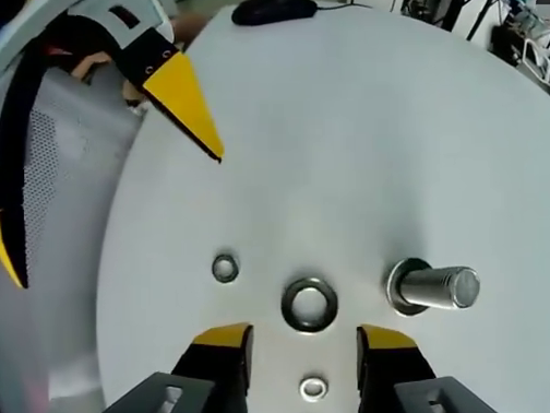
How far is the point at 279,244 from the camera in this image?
14.8 cm

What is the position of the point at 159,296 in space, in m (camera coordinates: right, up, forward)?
(-0.087, -0.065, 0.148)

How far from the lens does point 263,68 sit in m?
0.202

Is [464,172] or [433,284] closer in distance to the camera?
[433,284]

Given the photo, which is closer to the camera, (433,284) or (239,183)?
(433,284)

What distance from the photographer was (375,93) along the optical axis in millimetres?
177

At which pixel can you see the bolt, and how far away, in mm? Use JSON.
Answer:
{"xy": [433, 285], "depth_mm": 80}

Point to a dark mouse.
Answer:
(276, 6)

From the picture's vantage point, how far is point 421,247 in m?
0.134

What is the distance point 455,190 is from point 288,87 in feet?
0.544

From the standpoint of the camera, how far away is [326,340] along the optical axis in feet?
0.410

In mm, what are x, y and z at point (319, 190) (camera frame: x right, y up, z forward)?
(30, 11, 155)

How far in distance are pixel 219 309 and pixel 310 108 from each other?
0.167m

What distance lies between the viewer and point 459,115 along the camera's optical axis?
162 mm

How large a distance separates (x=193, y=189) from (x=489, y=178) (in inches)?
10.01

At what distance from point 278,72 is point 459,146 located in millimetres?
181

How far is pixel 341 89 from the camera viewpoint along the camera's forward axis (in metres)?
0.182

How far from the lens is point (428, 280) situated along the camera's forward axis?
87mm

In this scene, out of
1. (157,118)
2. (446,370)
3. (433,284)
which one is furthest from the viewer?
(157,118)

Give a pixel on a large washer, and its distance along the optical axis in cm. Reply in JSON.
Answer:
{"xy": [310, 304], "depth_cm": 13.4}
